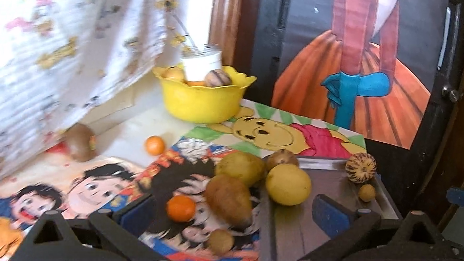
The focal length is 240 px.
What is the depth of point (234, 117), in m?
0.581
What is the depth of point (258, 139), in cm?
49.9
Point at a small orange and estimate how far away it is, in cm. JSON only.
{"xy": [155, 145], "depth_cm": 37.7}
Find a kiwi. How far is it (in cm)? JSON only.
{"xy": [81, 142], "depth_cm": 31.7}
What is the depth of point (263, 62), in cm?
82.1
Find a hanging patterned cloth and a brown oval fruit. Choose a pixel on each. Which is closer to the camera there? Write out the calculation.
Hanging patterned cloth: at (52, 24), depth ≈ 21.3 cm
Brown oval fruit: at (229, 201), depth ≈ 25.9 cm
Compare the depths: 21.3 < 25.9
Answer: hanging patterned cloth
